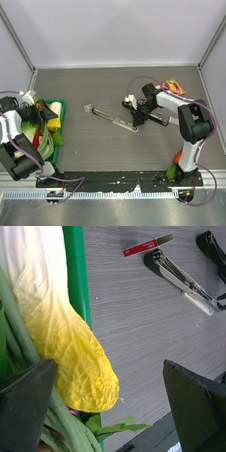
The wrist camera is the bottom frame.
lateral move to align with the green tray at (75, 273) ... Left: 35 mm
the yellow-white cabbage leaf at (56, 320) lateral side relative to the gripper ... Left
the green tray at (75, 273) depth along approach from fingertips ... 96 mm
